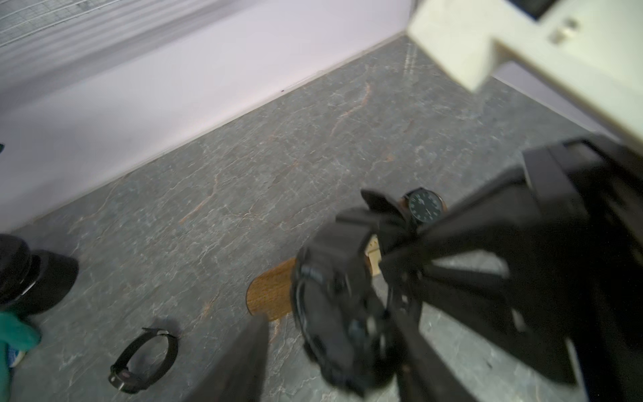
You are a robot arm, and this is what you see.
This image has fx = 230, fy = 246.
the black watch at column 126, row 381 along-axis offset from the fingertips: 8.8cm
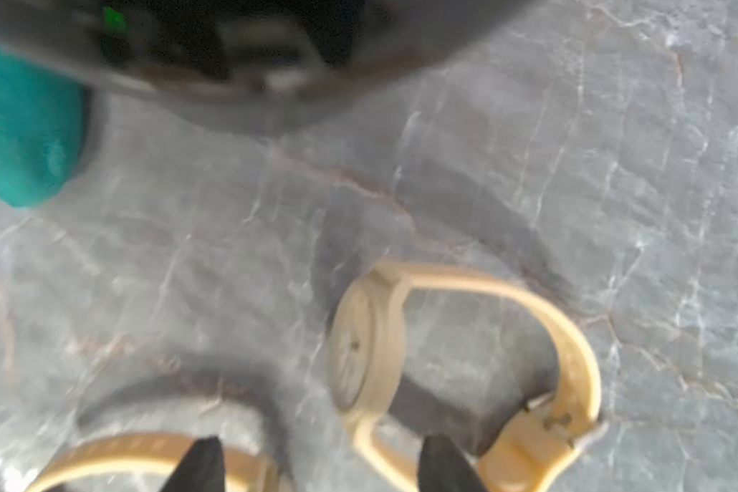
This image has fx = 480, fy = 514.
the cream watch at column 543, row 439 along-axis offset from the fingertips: 2.8cm
